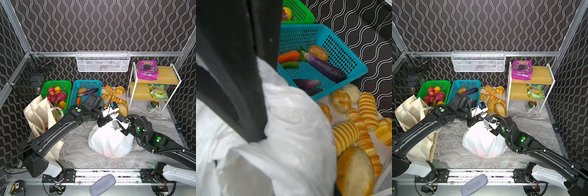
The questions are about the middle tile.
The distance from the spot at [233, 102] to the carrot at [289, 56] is 50 cm.
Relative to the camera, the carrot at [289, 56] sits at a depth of 54 cm.
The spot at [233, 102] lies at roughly 7 cm from the camera.
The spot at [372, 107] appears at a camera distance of 53 cm.
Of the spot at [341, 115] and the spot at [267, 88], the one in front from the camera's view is the spot at [267, 88].
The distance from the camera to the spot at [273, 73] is 7 cm.
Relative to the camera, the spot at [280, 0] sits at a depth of 7 cm.
